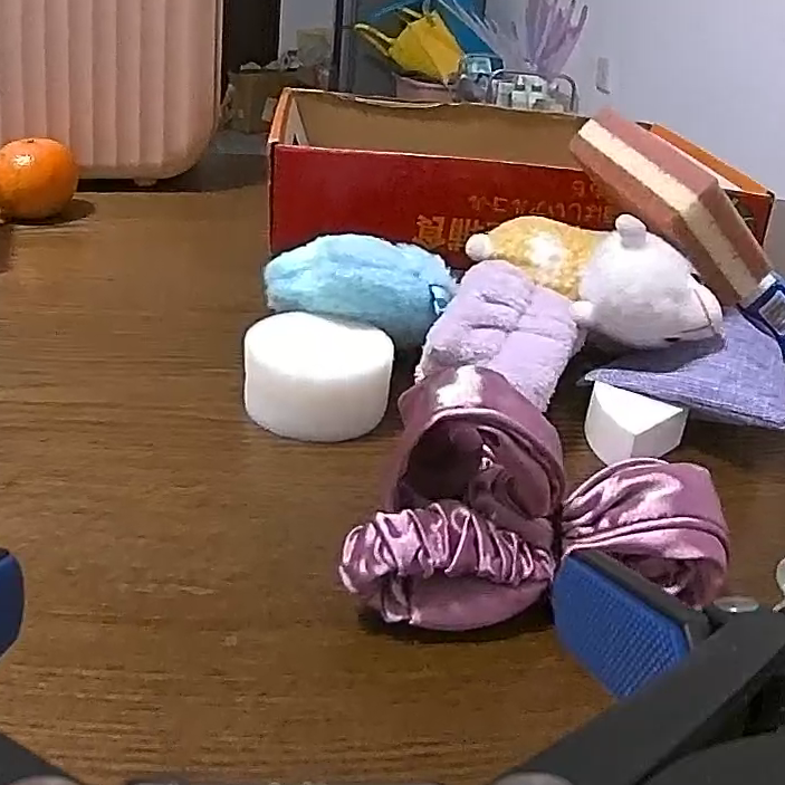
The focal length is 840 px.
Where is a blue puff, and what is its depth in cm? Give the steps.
Pixel: (348, 276)
Edge pixels: (348, 319), (372, 235)
Span in the image = √((372 - 348)² + (319 - 235)²) = 87 px
True span ≈ 3.7 cm
Distance = focal length × true span / span in the image = 840 × 3.7 / 87 = 35.7 cm
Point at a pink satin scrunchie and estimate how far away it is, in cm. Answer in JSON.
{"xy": [472, 528], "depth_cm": 22.6}
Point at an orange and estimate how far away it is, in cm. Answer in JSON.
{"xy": [31, 175], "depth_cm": 53.7}
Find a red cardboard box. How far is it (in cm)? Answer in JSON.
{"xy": [429, 175], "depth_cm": 47.6}
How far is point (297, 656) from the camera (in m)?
0.226
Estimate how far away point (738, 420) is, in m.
0.303
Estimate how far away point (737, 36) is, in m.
1.306
